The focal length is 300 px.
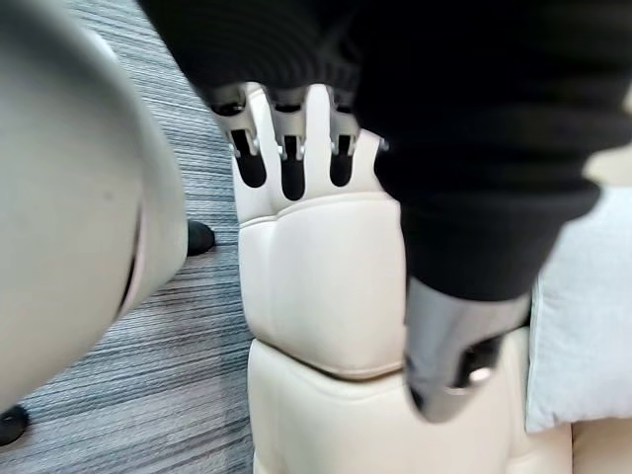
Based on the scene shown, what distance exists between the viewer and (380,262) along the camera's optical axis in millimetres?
307

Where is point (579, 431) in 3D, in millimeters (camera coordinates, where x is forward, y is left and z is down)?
(613, -537, 392)

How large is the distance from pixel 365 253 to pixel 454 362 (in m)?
0.23

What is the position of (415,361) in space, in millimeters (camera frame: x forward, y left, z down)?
(82, -25, 33)

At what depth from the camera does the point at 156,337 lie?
53.1 cm

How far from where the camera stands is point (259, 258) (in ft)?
1.46

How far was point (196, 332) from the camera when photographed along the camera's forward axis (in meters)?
0.57

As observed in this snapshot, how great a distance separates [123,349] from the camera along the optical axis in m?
0.50

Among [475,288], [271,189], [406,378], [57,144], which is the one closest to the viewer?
[475,288]

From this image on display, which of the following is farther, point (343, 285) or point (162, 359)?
point (162, 359)

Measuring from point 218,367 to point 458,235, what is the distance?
0.63 meters

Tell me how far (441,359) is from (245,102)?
0.368ft

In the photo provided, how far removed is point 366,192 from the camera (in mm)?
308

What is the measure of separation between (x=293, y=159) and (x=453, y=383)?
12.9cm

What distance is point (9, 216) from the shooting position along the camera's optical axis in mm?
104

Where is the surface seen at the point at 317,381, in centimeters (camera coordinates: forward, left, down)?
(34.7, 0.7, 16.1)

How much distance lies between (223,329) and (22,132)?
1.784ft

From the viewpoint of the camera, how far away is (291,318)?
1.202 ft

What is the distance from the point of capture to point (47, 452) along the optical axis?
44.2cm

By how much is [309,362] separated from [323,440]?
8.2cm

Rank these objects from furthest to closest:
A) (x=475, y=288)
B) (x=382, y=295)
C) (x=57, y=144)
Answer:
(x=382, y=295) > (x=57, y=144) > (x=475, y=288)

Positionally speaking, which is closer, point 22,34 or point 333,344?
point 22,34
